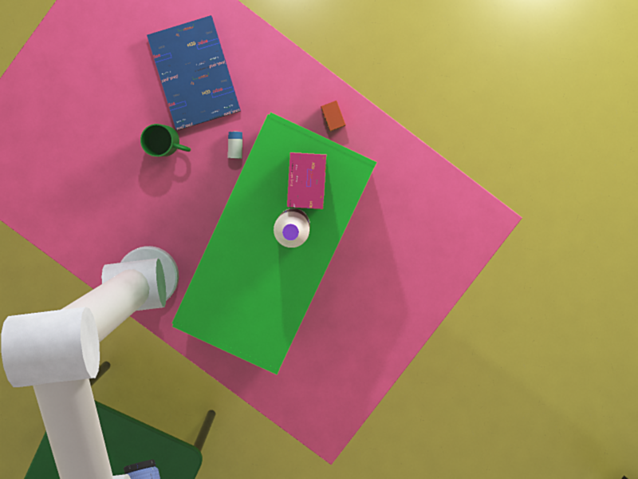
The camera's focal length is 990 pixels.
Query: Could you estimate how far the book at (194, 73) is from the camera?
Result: 227 centimetres
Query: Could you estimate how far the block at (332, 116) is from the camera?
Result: 225 centimetres
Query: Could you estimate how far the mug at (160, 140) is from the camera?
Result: 230 centimetres
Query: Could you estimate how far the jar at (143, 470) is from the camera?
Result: 199 centimetres
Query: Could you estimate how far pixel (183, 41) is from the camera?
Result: 226 centimetres
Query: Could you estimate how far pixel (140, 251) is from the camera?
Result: 229 centimetres
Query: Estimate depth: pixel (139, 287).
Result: 201 centimetres
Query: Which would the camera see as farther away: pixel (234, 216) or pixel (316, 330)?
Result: Pixel (316, 330)
